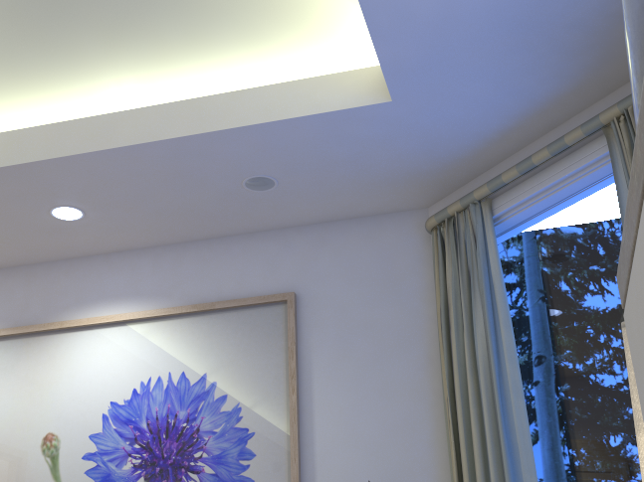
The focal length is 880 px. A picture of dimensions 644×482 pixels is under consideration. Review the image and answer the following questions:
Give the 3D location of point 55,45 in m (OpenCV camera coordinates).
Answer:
(-0.96, -0.70, 3.17)

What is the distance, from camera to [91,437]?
11.8ft

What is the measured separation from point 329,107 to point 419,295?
0.93m

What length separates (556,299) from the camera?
303 centimetres

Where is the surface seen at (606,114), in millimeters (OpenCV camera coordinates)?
(902, -400, 2781)

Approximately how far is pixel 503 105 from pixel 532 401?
3.34 ft

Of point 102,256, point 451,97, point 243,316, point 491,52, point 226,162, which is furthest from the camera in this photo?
point 102,256

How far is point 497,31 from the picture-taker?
101 inches

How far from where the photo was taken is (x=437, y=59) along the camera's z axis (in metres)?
2.69

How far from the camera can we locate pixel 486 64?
2719 mm

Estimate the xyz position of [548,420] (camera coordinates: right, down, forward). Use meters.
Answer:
(0.76, 0.60, 2.96)

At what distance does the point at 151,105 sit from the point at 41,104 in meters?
0.49

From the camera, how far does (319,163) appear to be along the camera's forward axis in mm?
3257

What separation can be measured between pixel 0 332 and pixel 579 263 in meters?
2.48

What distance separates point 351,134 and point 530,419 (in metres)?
1.16

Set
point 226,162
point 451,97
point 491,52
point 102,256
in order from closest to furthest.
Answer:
point 491,52 → point 451,97 → point 226,162 → point 102,256

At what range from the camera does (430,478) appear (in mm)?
3208

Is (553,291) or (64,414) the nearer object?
(553,291)

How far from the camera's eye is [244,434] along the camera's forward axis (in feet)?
11.3

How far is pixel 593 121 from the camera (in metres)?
2.82

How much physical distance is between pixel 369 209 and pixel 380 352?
60 centimetres

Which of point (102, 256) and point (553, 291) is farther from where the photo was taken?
point (102, 256)

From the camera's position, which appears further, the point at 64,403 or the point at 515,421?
the point at 64,403
